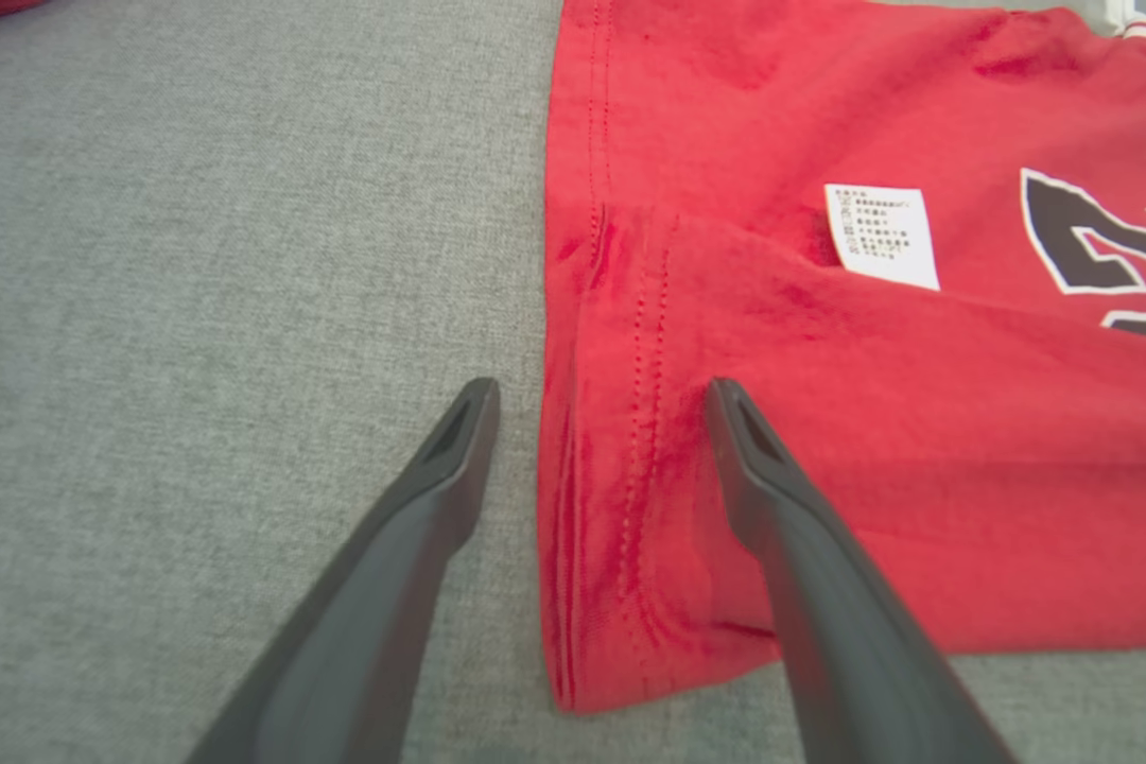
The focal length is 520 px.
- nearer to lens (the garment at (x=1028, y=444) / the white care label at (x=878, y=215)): garment
